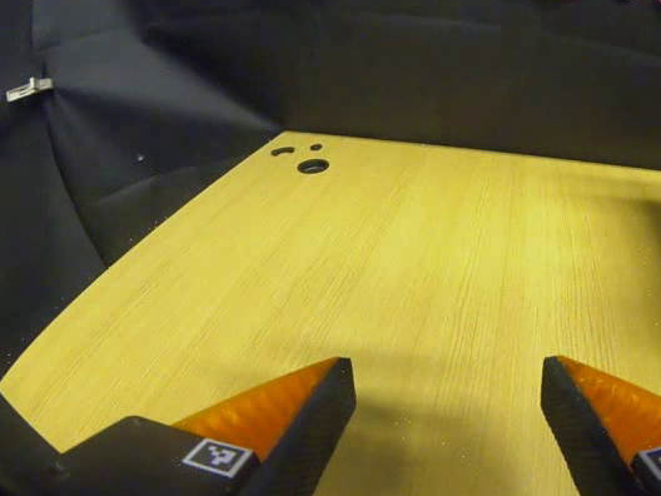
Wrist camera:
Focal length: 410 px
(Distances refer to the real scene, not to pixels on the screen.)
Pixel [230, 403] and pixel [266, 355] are 25 centimetres apart.
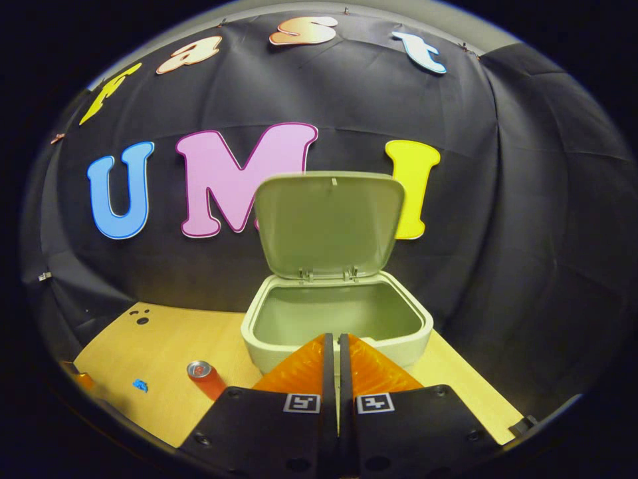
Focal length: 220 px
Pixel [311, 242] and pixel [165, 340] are 62 centimetres apart.
